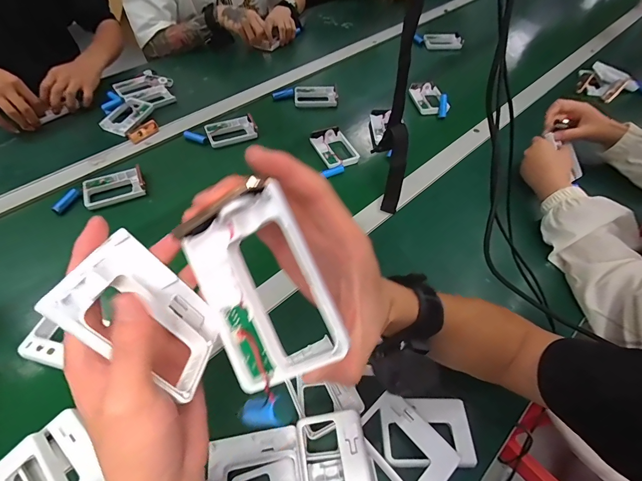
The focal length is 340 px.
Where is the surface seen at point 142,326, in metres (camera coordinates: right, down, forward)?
(-0.086, 0.042, 0.166)

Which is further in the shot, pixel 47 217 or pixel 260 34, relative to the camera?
pixel 260 34

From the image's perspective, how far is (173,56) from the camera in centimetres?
95.7

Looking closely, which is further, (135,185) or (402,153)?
(135,185)

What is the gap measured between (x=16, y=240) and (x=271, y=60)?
0.769 metres

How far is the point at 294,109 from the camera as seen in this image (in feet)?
2.705

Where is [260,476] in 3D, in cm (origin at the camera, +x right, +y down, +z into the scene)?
(-6.0, 23.6, 34.4)

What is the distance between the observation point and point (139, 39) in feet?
3.135

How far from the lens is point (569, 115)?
597 mm

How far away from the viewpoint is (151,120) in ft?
2.393

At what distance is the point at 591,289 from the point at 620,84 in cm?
67.3

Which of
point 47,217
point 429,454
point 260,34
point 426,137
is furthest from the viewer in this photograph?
point 260,34

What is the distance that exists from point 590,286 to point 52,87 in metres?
1.046

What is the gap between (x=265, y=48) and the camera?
3.207 feet

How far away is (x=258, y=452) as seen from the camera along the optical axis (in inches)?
14.14

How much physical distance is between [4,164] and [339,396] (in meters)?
0.773

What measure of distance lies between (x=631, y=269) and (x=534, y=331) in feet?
0.632

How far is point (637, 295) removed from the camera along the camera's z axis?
0.408 metres

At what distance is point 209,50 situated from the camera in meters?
0.979

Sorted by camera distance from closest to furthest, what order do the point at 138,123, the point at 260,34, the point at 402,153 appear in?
the point at 402,153
the point at 138,123
the point at 260,34

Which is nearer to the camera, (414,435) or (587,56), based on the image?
(414,435)

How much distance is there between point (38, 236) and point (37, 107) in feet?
1.078

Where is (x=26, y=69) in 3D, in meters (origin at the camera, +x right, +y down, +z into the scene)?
(-0.708, -0.412, 0.829)
